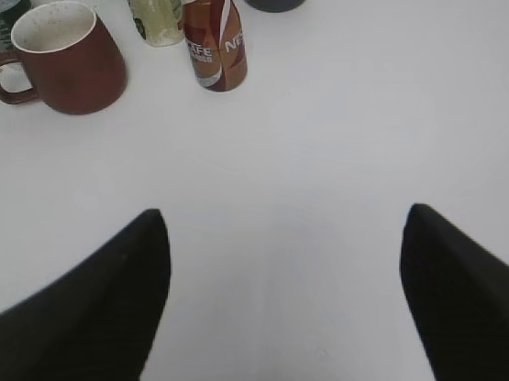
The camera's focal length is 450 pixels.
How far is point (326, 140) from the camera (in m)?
0.425
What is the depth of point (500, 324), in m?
0.073
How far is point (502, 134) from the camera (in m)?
0.423
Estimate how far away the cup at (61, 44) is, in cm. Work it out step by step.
Actual span ≈ 10.7 cm
Endpoints: (61, 1), (61, 112)
Span in the image = 112 - 1 = 111 px
Depth = focal length × actual span / span in the image = 450 × 10.7 / 111 = 43.4 cm
